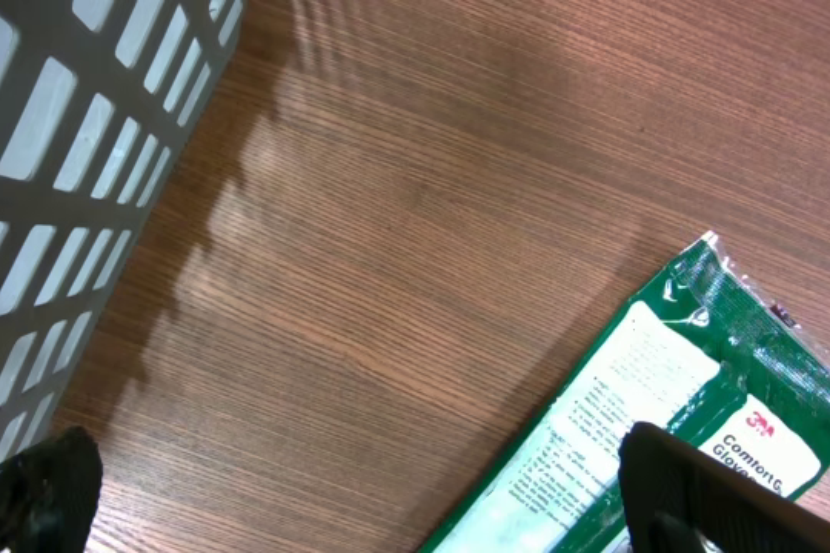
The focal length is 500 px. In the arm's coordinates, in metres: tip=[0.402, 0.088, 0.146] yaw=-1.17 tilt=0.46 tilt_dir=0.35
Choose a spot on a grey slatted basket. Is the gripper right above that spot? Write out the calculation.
Grey slatted basket: pixel (37, 97)
Spot straight below the gripper: (350, 346)
Error right in the picture ≈ -0.066 m
Error up in the picture ≈ 0.069 m
Picture right, in the arm's axes = (cos(yaw), sin(yaw)) = (cos(-1.17), sin(-1.17)) = (0.390, -0.921)
Picture up, in the arm's axes = (-sin(yaw), cos(yaw)) = (0.921, 0.390)
Move = error right * picture right + error up * picture up = -0.066 * (0.390, -0.921) + 0.069 * (0.921, 0.390) = (0.038, 0.088) m
Goal = tip + move = (0.402, 0.088) + (0.038, 0.088) = (0.440, 0.176) m
Length of the move = sqrt(0.038^2 + 0.088^2) = 0.096 m
Lined up (within 0.02 m)? 0.096 >= 0.02, so no
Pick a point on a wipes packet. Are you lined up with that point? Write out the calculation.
Wipes packet: pixel (700, 366)
Spot straight below the gripper: (350, 346)
Error right in the picture ≈ 0.175 m
Error up in the picture ≈ -0.008 m
Picture right, in the arm's axes = (cos(yaw), sin(yaw)) = (cos(-1.17), sin(-1.17)) = (0.390, -0.921)
Picture up, in the arm's axes = (-sin(yaw), cos(yaw)) = (0.921, 0.390)
Move = error right * picture right + error up * picture up = 0.175 * (0.390, -0.921) + (-0.008) * (0.921, 0.390) = (0.061, -0.164) m
Goal = tip + move = (0.402, 0.088) + (0.061, -0.164) = (0.463, -0.076) m
Length of the move = sqrt(0.061^2 + (-0.164)^2) = 0.175 m
Lined up (within 0.02 m)? 0.175 >= 0.02, so no
